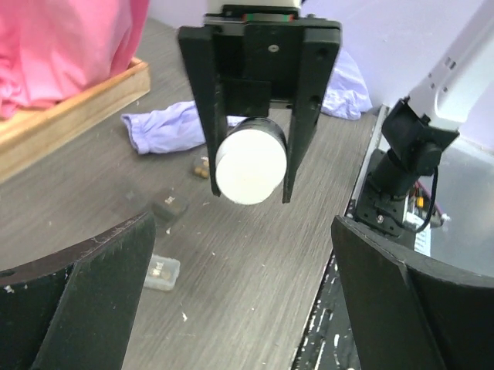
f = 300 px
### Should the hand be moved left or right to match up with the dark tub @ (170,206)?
Left.

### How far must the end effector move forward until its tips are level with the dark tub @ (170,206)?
5.1 inches.

